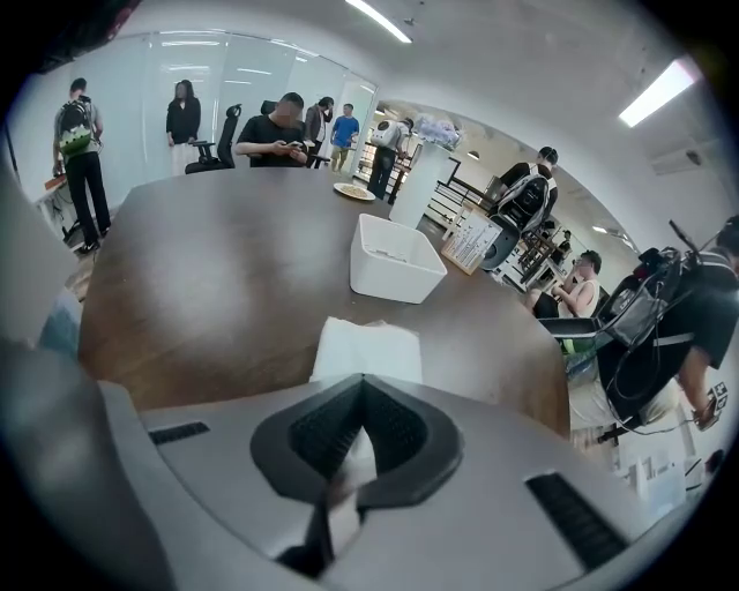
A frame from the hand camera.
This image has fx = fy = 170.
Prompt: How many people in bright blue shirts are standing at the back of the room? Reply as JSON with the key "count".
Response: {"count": 1}

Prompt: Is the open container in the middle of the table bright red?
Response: No, the open container on the table is white.

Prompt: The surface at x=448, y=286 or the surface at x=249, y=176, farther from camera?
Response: Farther: the surface at x=249, y=176

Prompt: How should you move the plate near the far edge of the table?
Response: Grip it gently by the rim and keep it level so that nothing on it slides off.

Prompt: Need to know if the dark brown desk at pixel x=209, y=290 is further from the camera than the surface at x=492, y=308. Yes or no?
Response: no

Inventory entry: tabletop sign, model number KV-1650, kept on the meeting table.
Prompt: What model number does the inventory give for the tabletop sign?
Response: KV-1650

